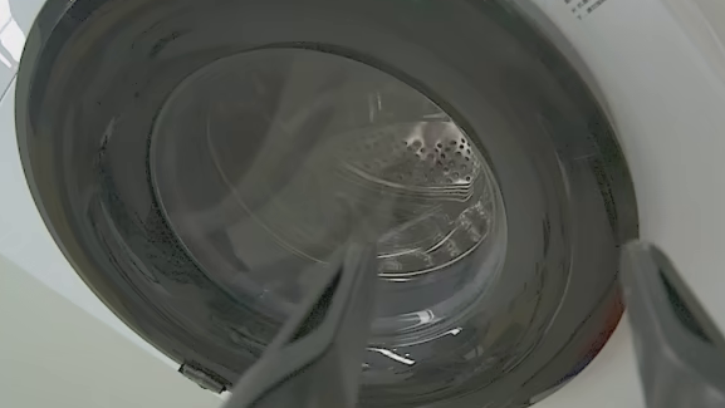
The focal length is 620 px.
depth offset the surface at (456, 241) relative to the surface at (235, 60) - 83 millimetres
depth offset the door at (91, 156) relative to the surface at (205, 32) - 93 millimetres
depth offset the surface at (610, 386) relative to the surface at (464, 58) - 179 millimetres
depth offset the surface at (214, 327) relative to the surface at (529, 311) - 137 millimetres
distance the door at (91, 156) to the surface at (214, 327) - 194 millimetres
